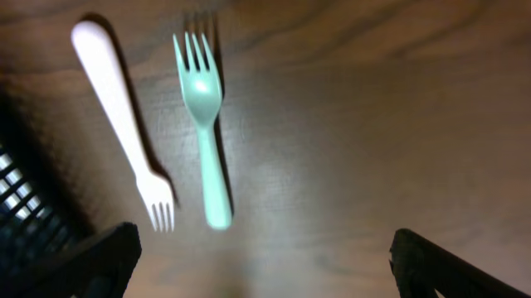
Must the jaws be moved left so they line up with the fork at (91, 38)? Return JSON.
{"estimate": true}

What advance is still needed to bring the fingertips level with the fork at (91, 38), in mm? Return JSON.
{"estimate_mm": 93}

